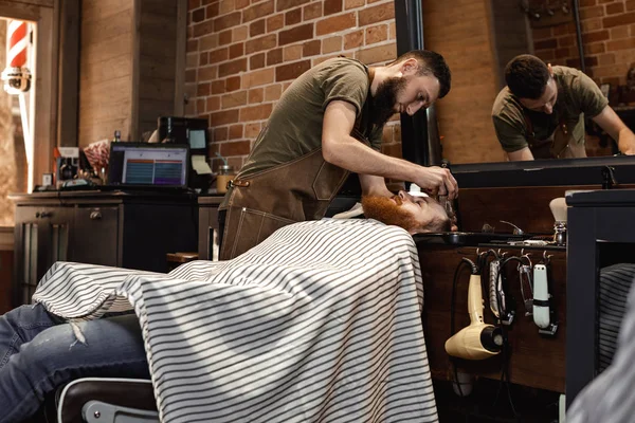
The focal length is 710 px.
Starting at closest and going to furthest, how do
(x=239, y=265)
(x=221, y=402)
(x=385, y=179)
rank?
(x=221, y=402), (x=239, y=265), (x=385, y=179)

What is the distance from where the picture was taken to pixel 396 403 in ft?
5.71

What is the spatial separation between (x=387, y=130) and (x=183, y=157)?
131cm

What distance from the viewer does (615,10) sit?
7.02 feet

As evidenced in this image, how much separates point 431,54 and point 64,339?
1.63m

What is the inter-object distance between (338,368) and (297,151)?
43.1 inches

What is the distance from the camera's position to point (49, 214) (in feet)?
13.6

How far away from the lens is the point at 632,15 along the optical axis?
6.89ft

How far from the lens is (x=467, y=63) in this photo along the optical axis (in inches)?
101

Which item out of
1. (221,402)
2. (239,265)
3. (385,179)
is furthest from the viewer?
(385,179)

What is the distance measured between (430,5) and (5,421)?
2.04m

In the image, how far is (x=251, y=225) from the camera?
2.55 metres

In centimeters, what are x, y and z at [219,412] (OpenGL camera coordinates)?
(-20, -41, -144)

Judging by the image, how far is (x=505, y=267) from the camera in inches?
70.7

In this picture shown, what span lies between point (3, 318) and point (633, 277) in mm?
1500

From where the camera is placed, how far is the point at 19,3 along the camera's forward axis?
5.21m

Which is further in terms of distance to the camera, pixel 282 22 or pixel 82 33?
pixel 82 33

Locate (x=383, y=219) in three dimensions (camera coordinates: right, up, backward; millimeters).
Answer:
(208, -25, -2225)

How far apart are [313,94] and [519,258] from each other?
1.05 m

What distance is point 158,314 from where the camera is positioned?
1.43 metres

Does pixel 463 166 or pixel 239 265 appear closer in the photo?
pixel 239 265

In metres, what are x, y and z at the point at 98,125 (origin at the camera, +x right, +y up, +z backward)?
(-1.53, 0.60, -4.94)

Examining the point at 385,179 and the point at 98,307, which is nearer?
the point at 98,307
